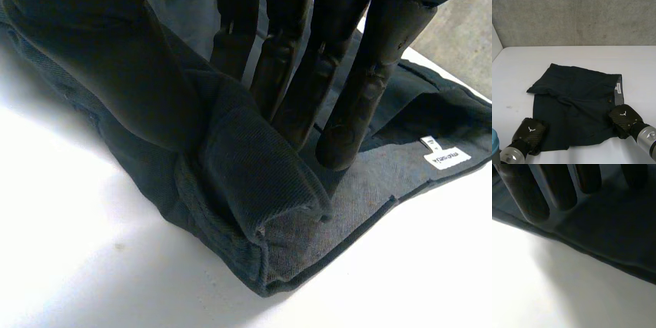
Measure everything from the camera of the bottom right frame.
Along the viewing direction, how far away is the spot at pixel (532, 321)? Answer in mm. Maybe 158 millimetres.
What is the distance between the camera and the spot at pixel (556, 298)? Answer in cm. It's roughly 16.0 centimetres from the lens.
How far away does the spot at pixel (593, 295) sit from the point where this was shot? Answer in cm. 14.8 centimetres or so.
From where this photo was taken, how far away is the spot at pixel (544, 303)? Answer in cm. It's roughly 16.2 centimetres from the lens.
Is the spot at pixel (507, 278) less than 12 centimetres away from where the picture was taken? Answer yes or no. No.
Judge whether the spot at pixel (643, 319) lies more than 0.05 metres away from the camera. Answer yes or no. Yes.
